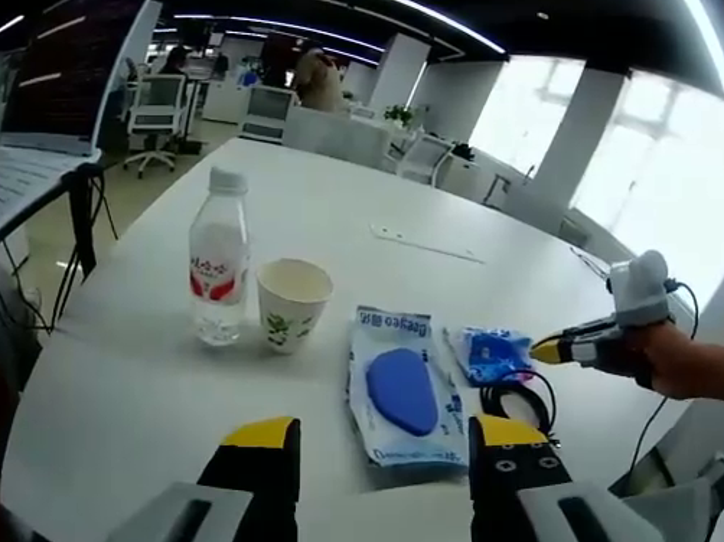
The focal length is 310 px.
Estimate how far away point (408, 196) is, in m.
0.957
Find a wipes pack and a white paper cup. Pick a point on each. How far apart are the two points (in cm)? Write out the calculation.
Wipes pack: pixel (403, 401), depth ≈ 29.6 cm
White paper cup: pixel (294, 289), depth ≈ 30.3 cm
Gap in the image plane ≈ 15.9 cm
Depth gap = 30.3 - 29.6 = 0.7 cm
Total distance = √(gap in the image plane² + depth gap²) = √(15.9² + 0.7²) = 15.9 cm
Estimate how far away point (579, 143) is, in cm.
245.9
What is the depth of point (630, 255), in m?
1.996
